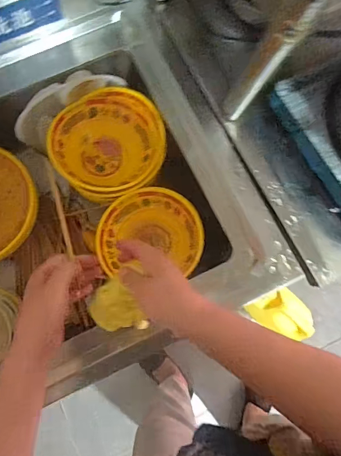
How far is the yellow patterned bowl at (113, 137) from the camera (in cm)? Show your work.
Edges: (46, 144), (166, 144)
Physical span ≈ 22.6 cm
Span in the image = 166 − 46 = 120 px
Focal length ≈ 360 px
Depth = focal length × physical span / span in the image = 360 × 22.6 / 120 = 67.8 cm
